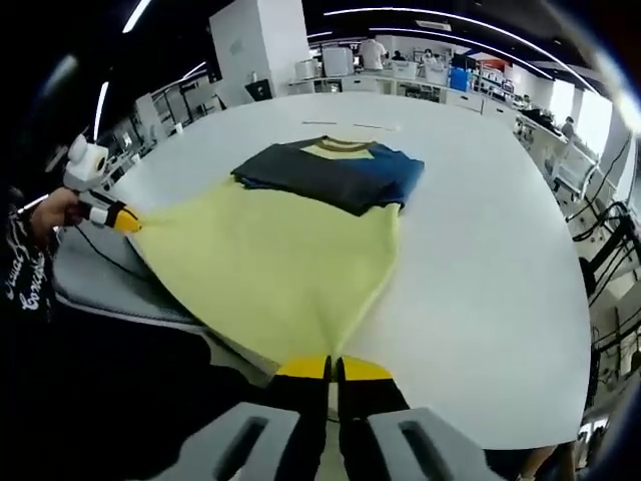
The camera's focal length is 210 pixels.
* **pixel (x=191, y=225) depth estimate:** 256 millimeters
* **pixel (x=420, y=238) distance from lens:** 229 millimeters
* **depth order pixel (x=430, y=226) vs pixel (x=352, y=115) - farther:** Pixel (x=352, y=115)
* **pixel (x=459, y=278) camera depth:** 192 millimeters
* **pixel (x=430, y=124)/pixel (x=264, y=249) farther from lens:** Pixel (x=430, y=124)
